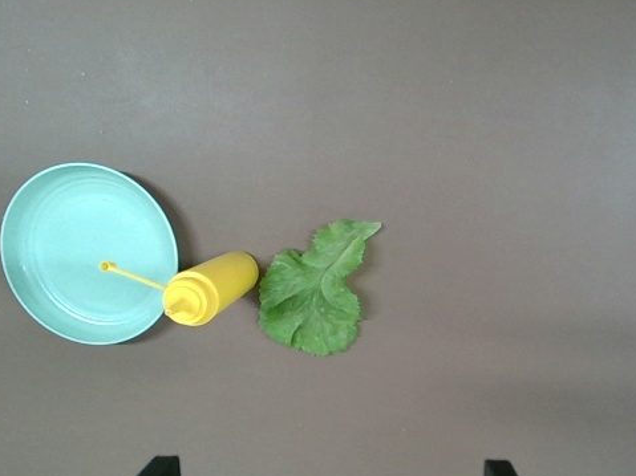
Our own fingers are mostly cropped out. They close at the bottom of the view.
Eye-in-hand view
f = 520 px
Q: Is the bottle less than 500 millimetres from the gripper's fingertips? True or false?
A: true
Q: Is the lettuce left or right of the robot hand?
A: left
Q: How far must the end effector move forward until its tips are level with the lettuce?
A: ~393 millimetres
